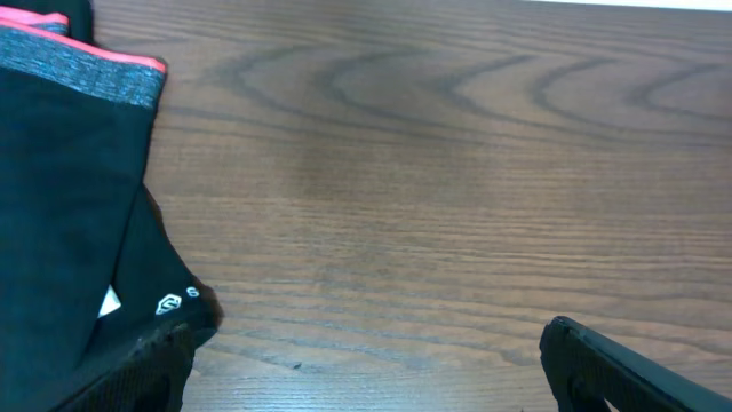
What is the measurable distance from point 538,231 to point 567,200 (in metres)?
0.04

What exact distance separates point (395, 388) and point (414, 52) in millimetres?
302

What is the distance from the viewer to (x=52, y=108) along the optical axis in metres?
0.29

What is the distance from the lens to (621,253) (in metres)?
0.34

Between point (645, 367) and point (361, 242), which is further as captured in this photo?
point (361, 242)

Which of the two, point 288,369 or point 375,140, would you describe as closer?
point 288,369

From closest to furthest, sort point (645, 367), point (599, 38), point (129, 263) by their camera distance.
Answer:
point (645, 367) < point (129, 263) < point (599, 38)

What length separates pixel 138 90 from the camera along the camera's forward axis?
1.020 ft

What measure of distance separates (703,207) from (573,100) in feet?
0.52

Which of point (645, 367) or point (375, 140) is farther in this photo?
point (375, 140)

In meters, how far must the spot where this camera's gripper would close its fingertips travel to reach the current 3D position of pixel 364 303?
0.22

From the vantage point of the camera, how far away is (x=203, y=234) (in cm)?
30.6

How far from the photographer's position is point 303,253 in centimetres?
31.0

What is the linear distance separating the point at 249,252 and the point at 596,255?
11.98 inches

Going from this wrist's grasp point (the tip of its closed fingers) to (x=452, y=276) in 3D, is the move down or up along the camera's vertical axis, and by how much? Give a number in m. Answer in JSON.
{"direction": "down", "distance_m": 0.026}

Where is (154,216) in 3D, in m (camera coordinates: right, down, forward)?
(-0.175, 0.009, 0.301)

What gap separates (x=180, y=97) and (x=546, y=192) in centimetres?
34.2

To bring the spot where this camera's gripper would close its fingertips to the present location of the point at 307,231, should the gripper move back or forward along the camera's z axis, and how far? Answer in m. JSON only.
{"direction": "forward", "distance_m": 0.219}

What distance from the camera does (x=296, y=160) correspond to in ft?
1.07

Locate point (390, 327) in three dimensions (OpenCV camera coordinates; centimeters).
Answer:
(1.8, 10.0, 30.4)

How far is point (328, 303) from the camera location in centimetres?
30.4

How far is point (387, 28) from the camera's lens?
1.183ft

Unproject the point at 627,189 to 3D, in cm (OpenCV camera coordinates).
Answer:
(24.4, -1.6, 34.8)

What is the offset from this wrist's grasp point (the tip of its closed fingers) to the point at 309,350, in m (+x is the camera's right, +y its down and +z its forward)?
(-0.047, 0.081, 0.200)

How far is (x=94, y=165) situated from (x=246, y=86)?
0.455ft

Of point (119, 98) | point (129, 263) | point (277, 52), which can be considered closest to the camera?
point (129, 263)

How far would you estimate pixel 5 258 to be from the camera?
0.854ft
